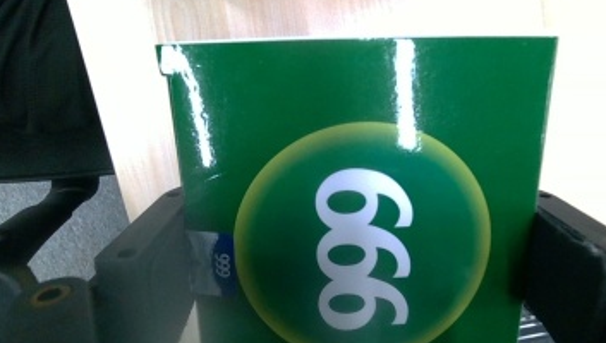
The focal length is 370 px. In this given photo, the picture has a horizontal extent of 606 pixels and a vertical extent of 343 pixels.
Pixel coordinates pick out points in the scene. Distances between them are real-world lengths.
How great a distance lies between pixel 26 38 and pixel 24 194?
81.9 centimetres

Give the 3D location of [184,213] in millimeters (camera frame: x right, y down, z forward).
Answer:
(-25, 9, 80)

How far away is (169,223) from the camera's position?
0.251 ft

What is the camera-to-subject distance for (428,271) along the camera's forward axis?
76 mm

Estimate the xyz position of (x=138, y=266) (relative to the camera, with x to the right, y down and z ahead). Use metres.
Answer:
(-0.028, 0.016, 0.065)

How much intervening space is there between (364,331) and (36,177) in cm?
50.6

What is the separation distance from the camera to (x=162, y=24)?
27.4 cm

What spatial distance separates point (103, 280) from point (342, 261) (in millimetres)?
44

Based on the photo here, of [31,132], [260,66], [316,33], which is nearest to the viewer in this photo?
[260,66]

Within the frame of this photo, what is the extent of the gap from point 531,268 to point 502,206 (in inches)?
0.65

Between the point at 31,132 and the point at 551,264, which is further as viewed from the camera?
the point at 31,132

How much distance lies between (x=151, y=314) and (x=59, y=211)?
1.570 ft

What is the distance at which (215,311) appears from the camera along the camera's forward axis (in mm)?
83

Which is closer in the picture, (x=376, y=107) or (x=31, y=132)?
(x=376, y=107)

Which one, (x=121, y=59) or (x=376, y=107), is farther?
(x=121, y=59)

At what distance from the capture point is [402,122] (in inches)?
2.76

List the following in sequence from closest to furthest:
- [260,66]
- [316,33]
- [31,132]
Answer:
[260,66], [316,33], [31,132]

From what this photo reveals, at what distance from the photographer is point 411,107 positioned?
0.227 ft

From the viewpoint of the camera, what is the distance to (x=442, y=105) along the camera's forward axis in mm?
69

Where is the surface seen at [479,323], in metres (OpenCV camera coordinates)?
(0.039, 0.034, 0.080)

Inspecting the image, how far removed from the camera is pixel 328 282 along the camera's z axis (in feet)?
0.254

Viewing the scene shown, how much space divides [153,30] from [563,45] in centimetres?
31.0

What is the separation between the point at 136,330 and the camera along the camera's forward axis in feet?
0.221
